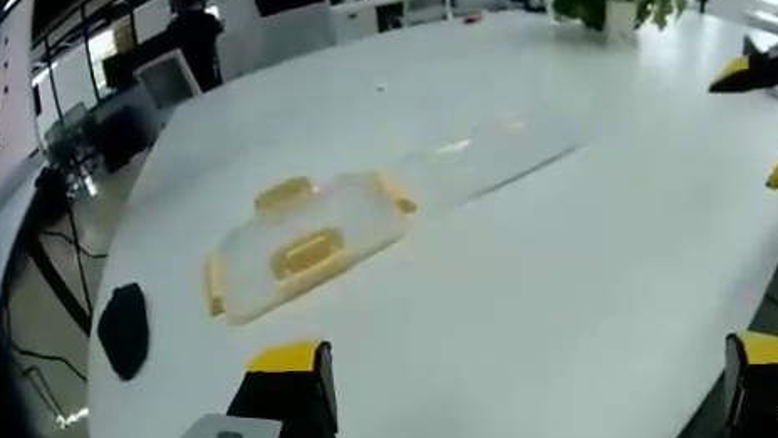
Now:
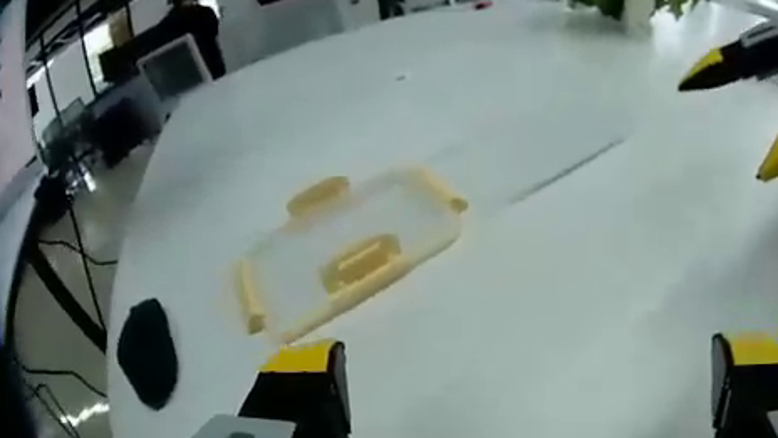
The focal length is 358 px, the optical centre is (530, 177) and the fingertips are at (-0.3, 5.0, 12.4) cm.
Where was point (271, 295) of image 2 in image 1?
[230, 281]
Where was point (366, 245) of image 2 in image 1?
[311, 238]
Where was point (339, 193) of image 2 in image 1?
[301, 192]
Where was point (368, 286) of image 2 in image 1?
[314, 275]
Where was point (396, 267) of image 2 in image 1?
[340, 260]
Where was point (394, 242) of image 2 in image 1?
[338, 236]
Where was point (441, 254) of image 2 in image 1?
[386, 249]
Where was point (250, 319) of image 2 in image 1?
[212, 302]
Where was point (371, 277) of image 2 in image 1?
[316, 268]
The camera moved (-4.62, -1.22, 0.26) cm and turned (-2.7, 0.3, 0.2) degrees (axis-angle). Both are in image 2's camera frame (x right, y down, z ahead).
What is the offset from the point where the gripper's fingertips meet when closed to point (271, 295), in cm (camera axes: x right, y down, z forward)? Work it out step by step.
Match in image 1: (230, 281)
Lens distortion: too large to triangulate
Depth ≈ 20.2 cm
Right of the camera ≈ -19.2 cm
Down from the camera ≈ 8.7 cm
From the fingertips = (right, down, depth) - fingertips = (-19.2, 8.7, 20.2) - (-0.3, 5.0, 12.4) = (-18.9, 3.7, 7.8) cm
Between the fingers? no
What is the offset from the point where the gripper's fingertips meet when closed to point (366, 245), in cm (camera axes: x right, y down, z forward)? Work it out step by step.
Match in image 1: (311, 238)
Lens distortion: too large to triangulate
Depth ≈ 20.7 cm
Right of the camera ≈ -10.4 cm
Down from the camera ≈ 4.3 cm
From the fingertips = (right, down, depth) - fingertips = (-10.4, 4.3, 20.7) - (-0.3, 5.0, 12.4) = (-10.1, -0.7, 8.3) cm
Between the fingers? no
